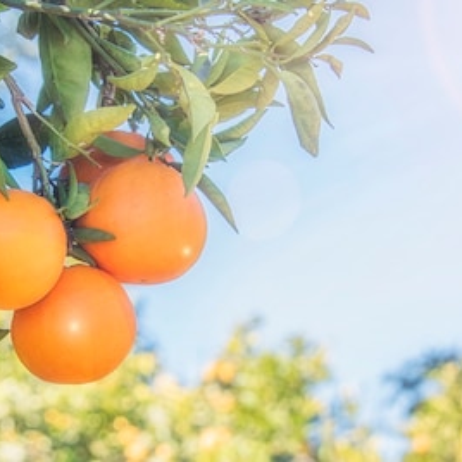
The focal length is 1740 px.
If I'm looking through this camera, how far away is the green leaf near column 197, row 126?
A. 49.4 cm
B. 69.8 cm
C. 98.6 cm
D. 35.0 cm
C.
